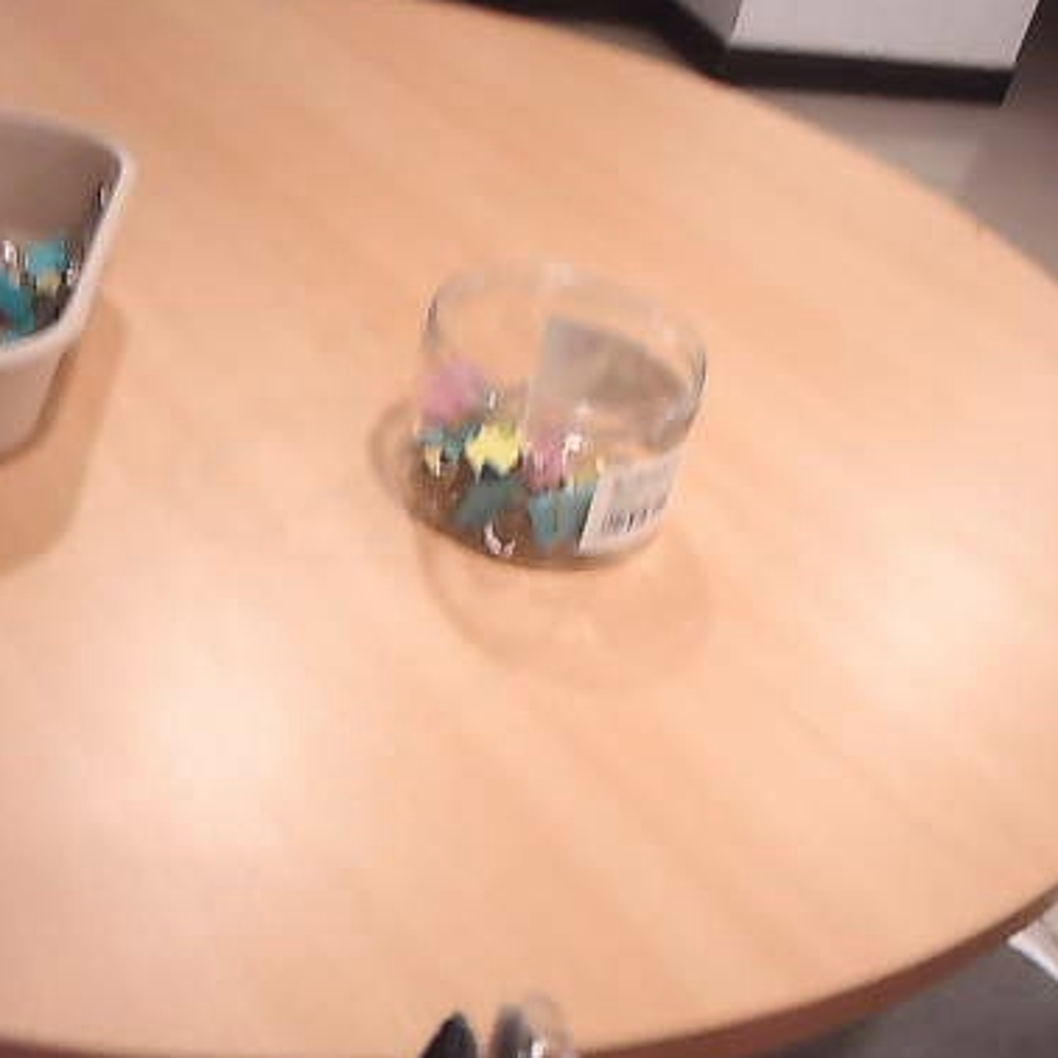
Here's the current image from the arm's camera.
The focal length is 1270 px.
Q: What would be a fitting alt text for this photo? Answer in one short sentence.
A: A clear container holding small colorful pieces sits on a light wooden table, with part of a pale bin at the left.
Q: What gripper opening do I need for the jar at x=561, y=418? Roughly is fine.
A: Roughly 9 centimetres.
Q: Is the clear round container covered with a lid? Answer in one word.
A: No
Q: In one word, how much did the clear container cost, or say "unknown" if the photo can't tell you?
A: Unknown
